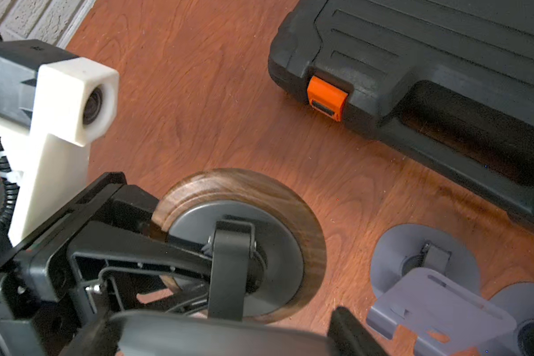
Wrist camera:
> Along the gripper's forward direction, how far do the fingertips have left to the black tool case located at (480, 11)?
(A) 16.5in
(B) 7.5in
(B) 7.5in
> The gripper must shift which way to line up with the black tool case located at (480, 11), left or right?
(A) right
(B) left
(A) right
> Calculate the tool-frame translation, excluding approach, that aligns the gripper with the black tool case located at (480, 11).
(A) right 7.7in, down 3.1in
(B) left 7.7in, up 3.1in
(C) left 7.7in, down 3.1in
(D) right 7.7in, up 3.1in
(D) right 7.7in, up 3.1in
